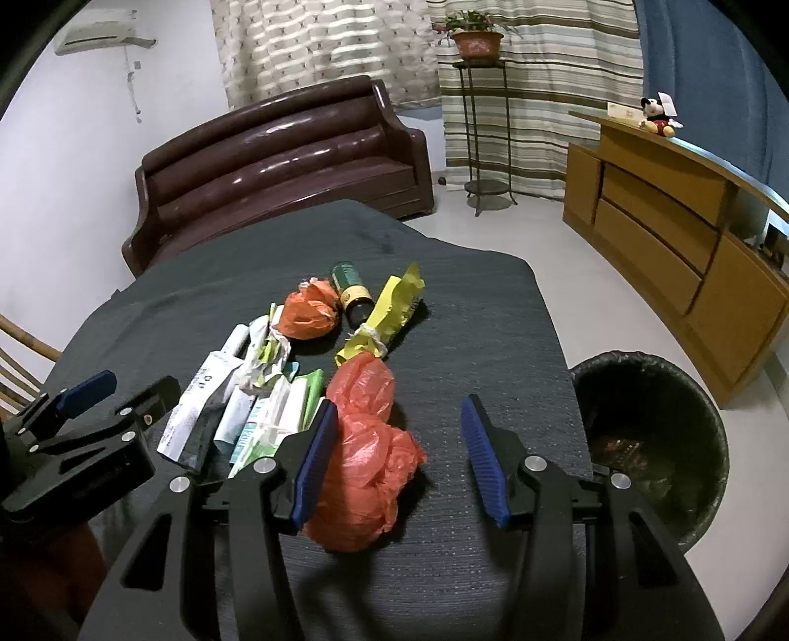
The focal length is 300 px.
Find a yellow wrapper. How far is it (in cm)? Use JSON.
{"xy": [389, 316], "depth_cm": 20.3}
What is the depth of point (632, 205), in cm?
88.6
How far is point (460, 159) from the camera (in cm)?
186.2
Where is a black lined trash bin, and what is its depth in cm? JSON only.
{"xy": [650, 444], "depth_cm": 26.5}
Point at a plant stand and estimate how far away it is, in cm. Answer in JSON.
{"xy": [488, 187], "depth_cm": 167.3}
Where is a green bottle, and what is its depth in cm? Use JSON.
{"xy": [351, 291], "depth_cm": 22.6}
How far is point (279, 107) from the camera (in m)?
1.493
